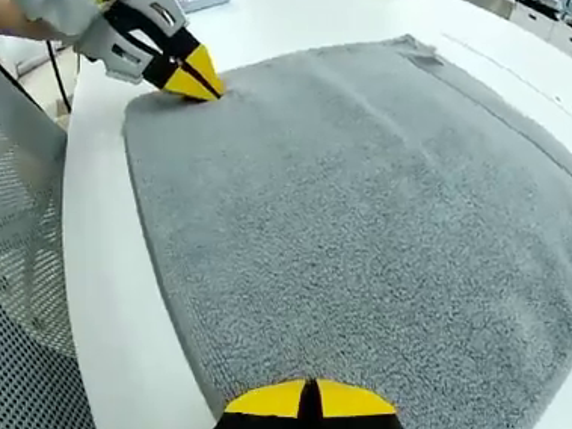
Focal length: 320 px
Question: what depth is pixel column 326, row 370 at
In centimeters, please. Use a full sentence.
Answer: The distance from the camera to pixel column 326, row 370 is 11.9 centimetres.

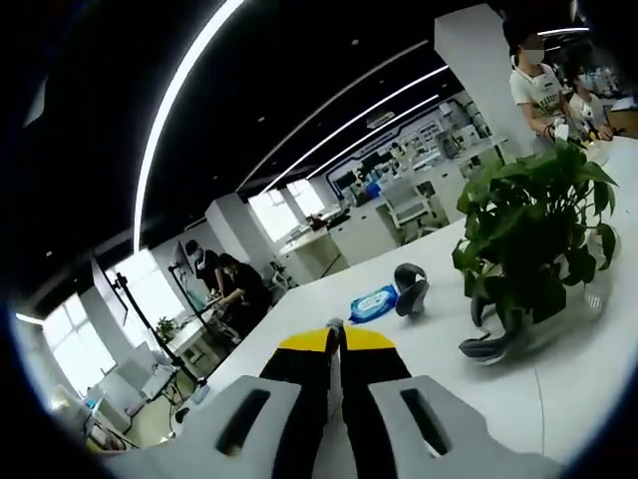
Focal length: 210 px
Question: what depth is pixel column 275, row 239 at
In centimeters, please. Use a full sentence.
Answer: The distance from the camera to pixel column 275, row 239 is 546.9 centimetres.

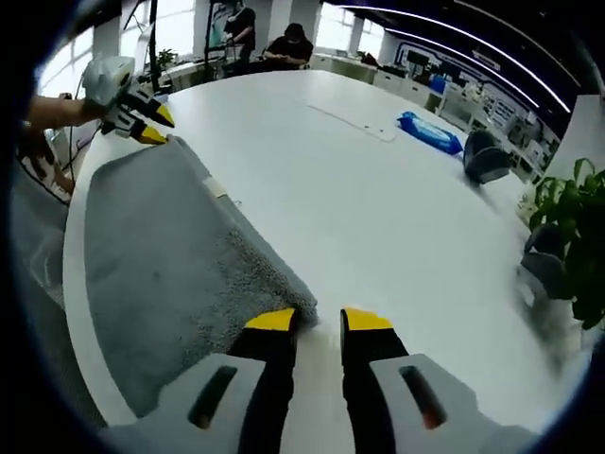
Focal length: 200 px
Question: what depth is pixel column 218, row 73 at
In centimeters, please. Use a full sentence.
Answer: The distance from the camera to pixel column 218, row 73 is 159.0 centimetres.

